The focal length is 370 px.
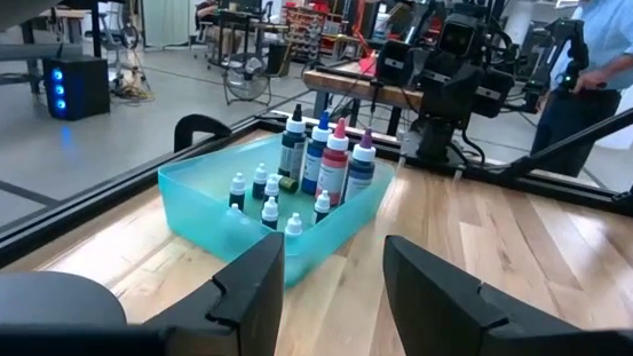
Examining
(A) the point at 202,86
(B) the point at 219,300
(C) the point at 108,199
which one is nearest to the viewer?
(B) the point at 219,300

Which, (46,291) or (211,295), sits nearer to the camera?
(211,295)

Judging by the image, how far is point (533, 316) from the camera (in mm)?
62

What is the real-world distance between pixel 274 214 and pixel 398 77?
11.81 inches

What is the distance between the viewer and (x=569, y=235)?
1.807 feet

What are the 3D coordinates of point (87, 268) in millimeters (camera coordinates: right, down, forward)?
(-208, 82, 326)

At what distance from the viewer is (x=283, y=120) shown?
0.85 meters

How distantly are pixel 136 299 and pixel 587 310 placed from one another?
0.44 metres

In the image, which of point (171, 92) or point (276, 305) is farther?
point (171, 92)

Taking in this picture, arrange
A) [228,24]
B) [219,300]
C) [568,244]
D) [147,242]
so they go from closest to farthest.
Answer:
[219,300] < [147,242] < [568,244] < [228,24]

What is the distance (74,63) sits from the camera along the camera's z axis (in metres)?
3.09

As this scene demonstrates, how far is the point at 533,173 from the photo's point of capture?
760 mm

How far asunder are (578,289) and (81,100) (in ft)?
12.38

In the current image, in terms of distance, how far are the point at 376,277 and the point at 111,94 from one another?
434.9 centimetres

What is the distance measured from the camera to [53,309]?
24.6 cm

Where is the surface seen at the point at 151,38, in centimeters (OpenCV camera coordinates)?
(-215.4, -182.1, 480.8)

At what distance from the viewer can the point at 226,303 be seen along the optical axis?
64 mm

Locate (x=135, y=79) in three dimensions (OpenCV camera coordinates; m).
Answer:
(-2.027, -1.101, 4.110)

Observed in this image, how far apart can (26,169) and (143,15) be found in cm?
321.0

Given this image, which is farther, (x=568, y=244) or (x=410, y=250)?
(x=568, y=244)

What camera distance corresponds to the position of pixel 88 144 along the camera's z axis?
2.73 metres

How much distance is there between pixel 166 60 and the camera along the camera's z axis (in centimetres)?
518.1

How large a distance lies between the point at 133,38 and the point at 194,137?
14.281 ft
